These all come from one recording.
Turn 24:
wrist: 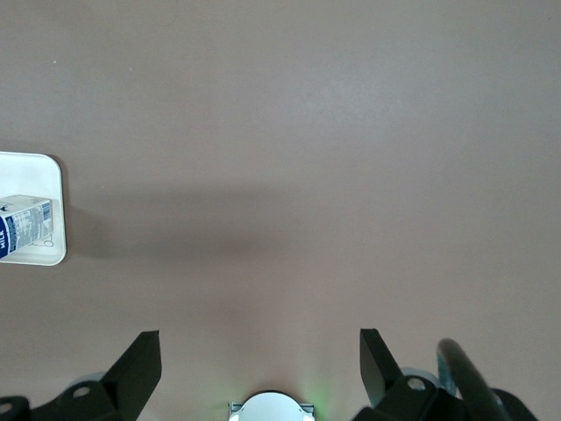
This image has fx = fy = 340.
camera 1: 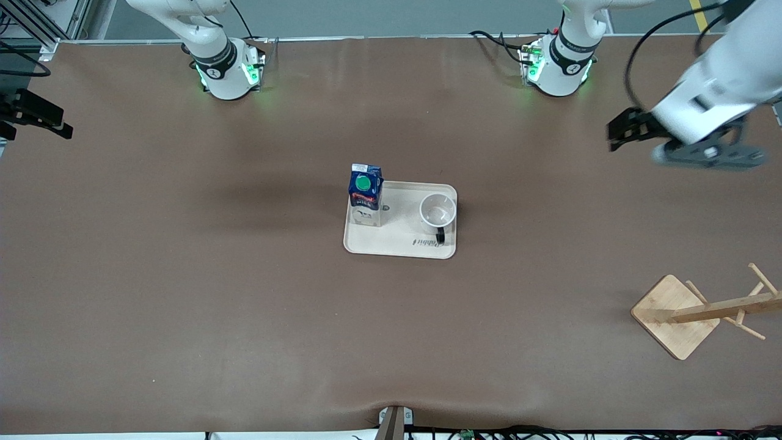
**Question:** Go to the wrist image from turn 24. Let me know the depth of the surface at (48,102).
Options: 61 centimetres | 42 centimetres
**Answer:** 61 centimetres

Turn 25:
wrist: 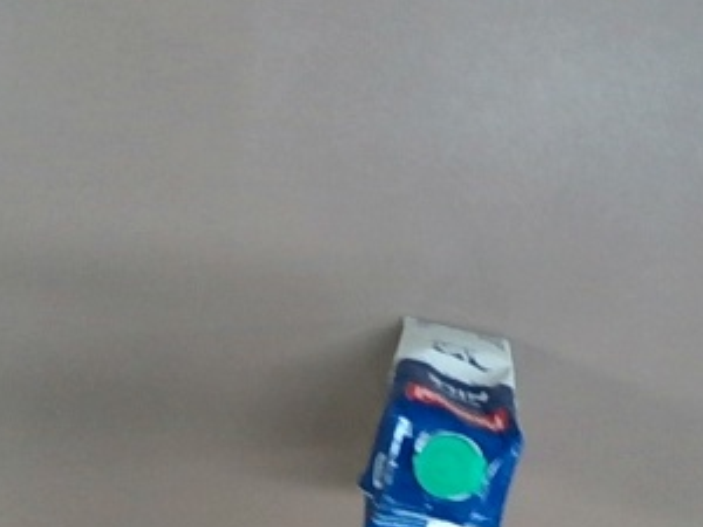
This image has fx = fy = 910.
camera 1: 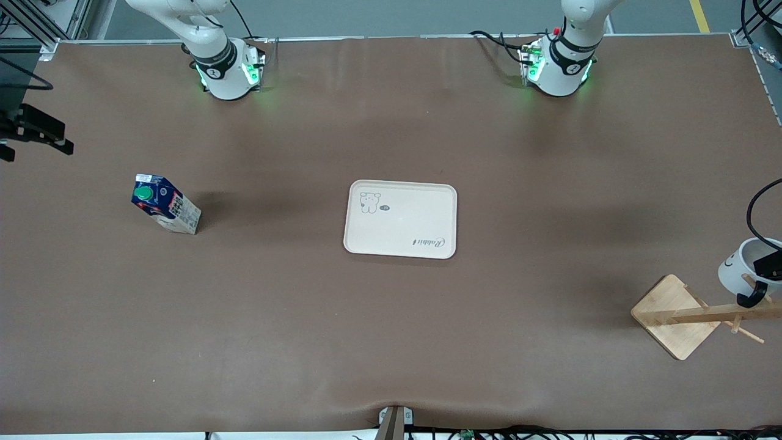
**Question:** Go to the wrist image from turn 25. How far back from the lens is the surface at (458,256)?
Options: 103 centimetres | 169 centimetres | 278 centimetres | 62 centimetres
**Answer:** 62 centimetres

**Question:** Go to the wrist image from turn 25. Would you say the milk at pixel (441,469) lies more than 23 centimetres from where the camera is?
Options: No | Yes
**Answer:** Yes

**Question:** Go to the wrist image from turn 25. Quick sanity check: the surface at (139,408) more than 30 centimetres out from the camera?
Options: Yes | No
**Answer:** Yes

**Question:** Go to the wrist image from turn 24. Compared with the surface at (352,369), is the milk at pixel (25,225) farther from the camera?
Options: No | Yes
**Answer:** No

